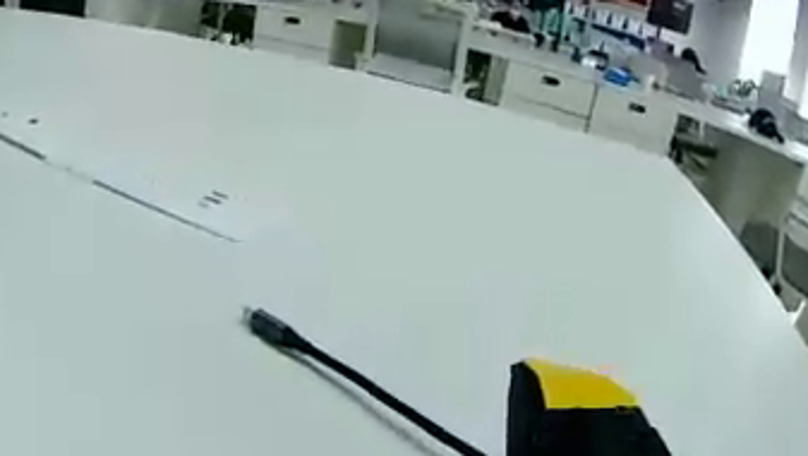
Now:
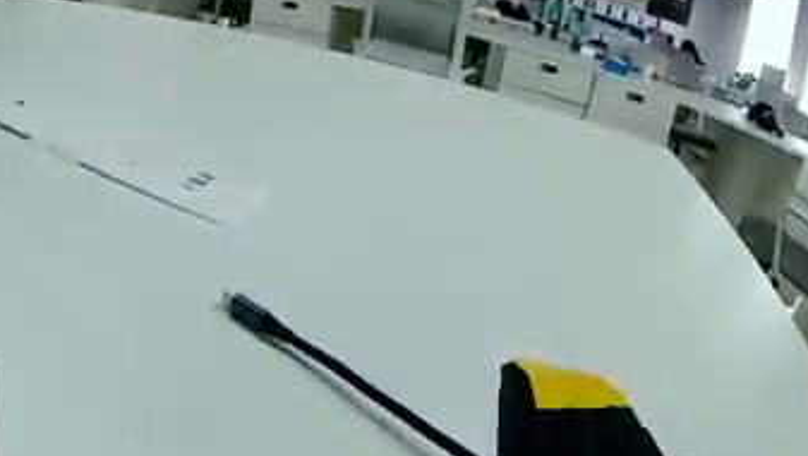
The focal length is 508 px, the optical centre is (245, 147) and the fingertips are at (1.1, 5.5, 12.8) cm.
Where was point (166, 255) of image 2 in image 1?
[183, 272]
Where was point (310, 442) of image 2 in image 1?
[331, 451]
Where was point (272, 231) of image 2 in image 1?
[284, 246]
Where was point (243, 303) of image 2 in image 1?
[264, 318]
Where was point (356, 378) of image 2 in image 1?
[376, 388]
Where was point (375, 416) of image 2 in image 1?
[395, 426]
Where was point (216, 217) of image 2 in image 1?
[232, 234]
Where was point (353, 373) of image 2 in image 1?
[374, 384]
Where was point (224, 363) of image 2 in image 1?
[237, 377]
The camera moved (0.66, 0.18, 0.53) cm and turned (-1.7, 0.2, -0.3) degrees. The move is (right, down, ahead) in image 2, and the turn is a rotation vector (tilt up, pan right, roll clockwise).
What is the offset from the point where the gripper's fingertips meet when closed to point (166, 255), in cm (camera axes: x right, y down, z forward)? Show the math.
In image 1: (183, 272)
Lens distortion: small
Corrected for the turn = (183, 272) rotated by (1.7, -0.2, 0.3) degrees = (181, 256)
Parallax in x = 181 − 166 = 15 px
Pixels from centre = 181 − 245 = -64 px
Depth = (focal length × move right − pixels from centre × move ahead) / parallax = (508 × 0.66 − (-64) × 0.53) / 15 = (335.28 − (-33.92)) / 15 = 369.2 / 15 = 24.6 cm
Right of the camera ≈ -3.9 cm
Down from the camera ≈ 5.4 cm
From the fingertips = (right, down, depth) − fingertips = (-3.9, 5.4, 24.6) − (1.1, 5.5, 12.8) = (-5.0, -0.1, 11.8) cm
Between the fingers? no
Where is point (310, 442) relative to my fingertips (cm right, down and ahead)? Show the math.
In image 1: (331, 451)
Lens distortion: too large to triangulate
Depth by eye ≈ 15.3 cm
Right of the camera ≈ 2.3 cm
Down from the camera ≈ 10.2 cm
From the fingertips = (right, down, depth) − fingertips = (2.3, 10.2, 15.3) − (1.1, 5.5, 12.8) = (1.2, 4.7, 2.5) cm
Between the fingers? no
